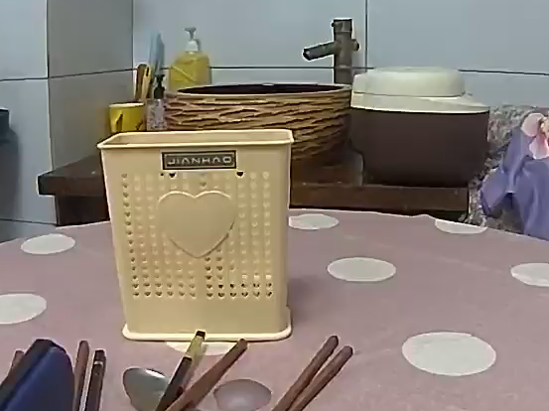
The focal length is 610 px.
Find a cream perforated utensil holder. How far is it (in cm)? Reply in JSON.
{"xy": [199, 205], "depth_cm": 42.9}
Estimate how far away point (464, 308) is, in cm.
50.9
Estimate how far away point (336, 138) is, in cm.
114.1
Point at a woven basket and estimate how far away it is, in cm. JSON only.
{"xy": [315, 111], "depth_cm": 107.7}
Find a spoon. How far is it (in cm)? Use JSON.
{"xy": [243, 397], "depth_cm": 36.7}
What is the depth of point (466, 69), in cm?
139.5
